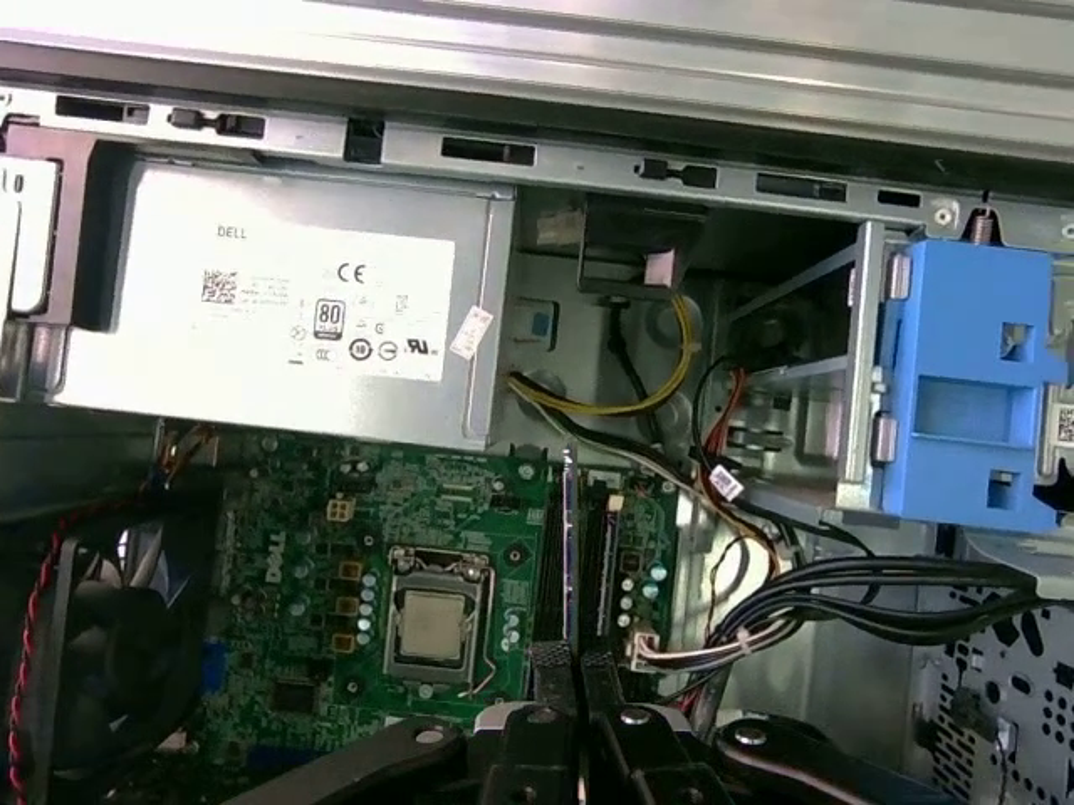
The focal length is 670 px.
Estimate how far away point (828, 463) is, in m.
0.35
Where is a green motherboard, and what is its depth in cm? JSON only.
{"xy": [381, 569], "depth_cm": 33.6}
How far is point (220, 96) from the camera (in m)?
0.19
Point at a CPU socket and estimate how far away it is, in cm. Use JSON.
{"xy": [442, 587], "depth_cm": 33.4}
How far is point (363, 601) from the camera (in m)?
0.34
